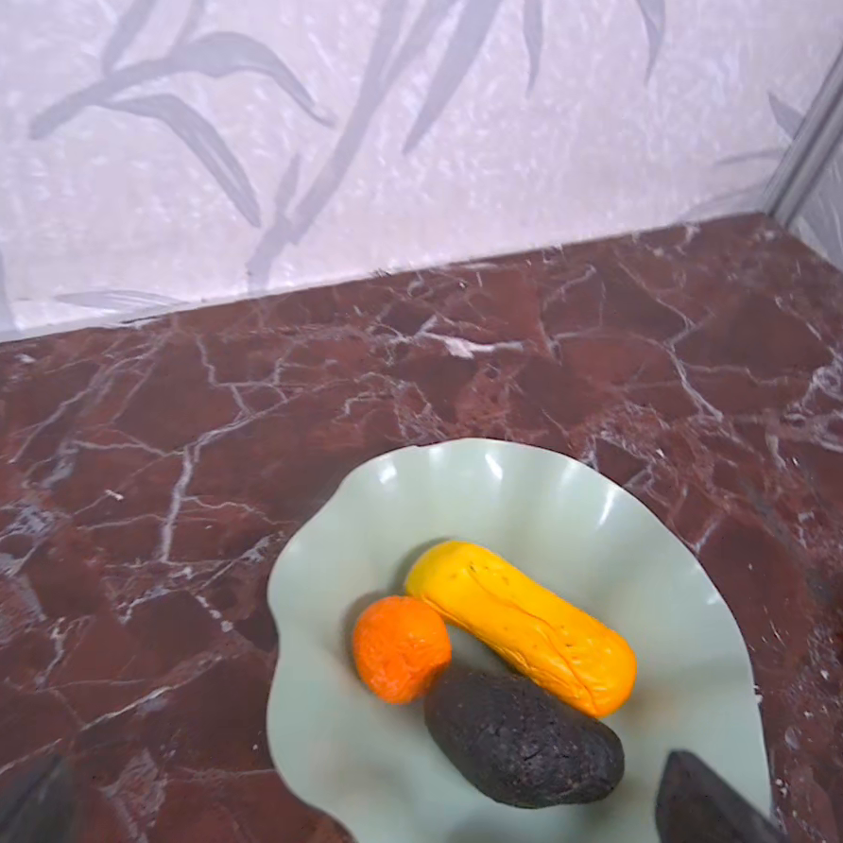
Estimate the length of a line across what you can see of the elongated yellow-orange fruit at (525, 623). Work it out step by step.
Actual size ~ 4.0 cm
Edges: (503, 658), (548, 589)
Size in pixels = sqrt((548 - 503)**2 + (658 - 589)**2) = 82 px
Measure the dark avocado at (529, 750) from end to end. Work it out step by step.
Actual size ~ 8.6 cm
Edges: (430, 691), (605, 795)
Size in pixels = sqrt((605 - 430)**2 + (795 - 691)**2) = 204 px
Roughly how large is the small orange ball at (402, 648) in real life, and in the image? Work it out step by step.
Actual size ~ 4.7 cm
Edges: (354, 660), (448, 637)
Size in pixels = sqrt((448 - 354)**2 + (660 - 637)**2) = 97 px
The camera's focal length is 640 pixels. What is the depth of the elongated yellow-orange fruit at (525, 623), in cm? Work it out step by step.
Depth = focal length * actual size / size in pixels = 640 * 4.0 / 82 = 31.2 cm
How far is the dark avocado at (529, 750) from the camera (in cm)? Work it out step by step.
Depth = focal length * actual size / size in pixels = 640 * 8.6 / 204 = 27.0 cm
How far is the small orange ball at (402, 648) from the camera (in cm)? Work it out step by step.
Depth = focal length * actual size / size in pixels = 640 * 4.7 / 97 = 31.0 cm
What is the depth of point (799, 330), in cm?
57.3
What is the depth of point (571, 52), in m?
0.531
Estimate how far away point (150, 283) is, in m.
0.528
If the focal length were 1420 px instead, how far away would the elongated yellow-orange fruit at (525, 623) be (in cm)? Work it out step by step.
Depth = focal length * actual size / size in pixels = 1420 * 4.0 / 82 = 69.3 cm
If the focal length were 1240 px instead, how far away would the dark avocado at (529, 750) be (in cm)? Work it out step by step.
Depth = focal length * actual size / size in pixels = 1240 * 8.6 / 204 = 52.3 cm
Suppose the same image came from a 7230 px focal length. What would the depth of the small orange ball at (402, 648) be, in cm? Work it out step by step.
Depth = focal length * actual size / size in pixels = 7230 * 4.7 / 97 = 350.3 cm
